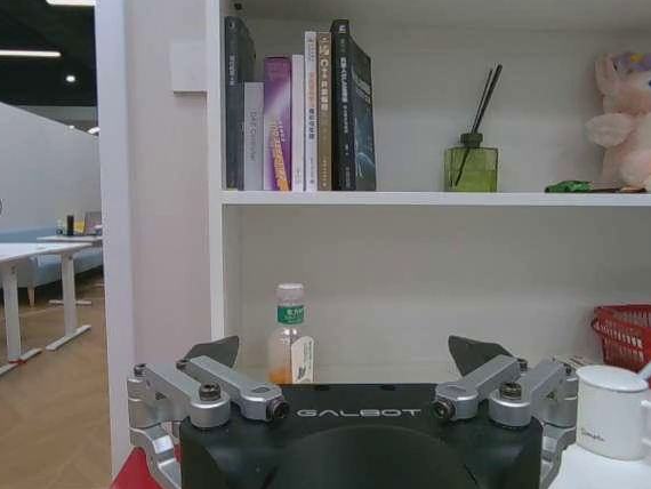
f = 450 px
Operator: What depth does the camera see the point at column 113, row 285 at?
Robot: 851 mm
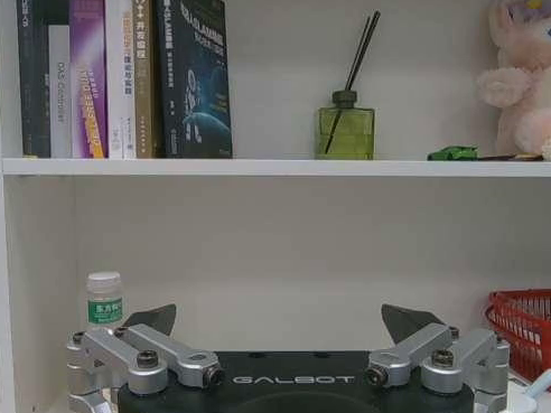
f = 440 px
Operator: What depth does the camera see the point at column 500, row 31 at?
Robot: 727 mm
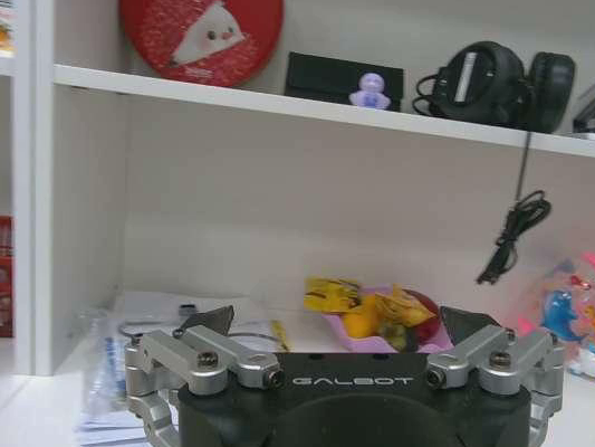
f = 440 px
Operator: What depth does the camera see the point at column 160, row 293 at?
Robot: 708 mm
